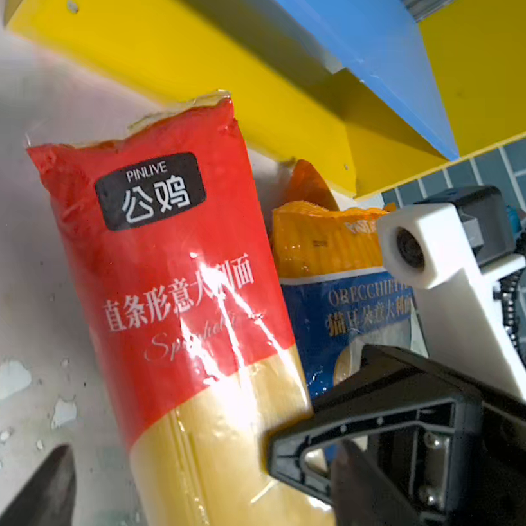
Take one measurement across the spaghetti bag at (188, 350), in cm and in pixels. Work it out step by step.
True size ≈ 7.6 cm
Opposite edges: (104, 373), (289, 325)
Size in pixels = √((289 − 104)² + (373 − 325)²) = 191 px
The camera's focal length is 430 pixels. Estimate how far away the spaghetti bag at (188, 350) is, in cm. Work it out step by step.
Distance = focal length × true size / size in pixels = 430 × 7.6 / 191 = 17.1 cm
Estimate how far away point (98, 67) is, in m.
0.334
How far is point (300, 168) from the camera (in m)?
0.477
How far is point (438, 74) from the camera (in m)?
0.573
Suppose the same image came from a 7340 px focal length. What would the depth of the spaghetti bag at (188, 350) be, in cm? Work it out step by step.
Distance = focal length × true size / size in pixels = 7340 × 7.6 / 191 = 292.1 cm
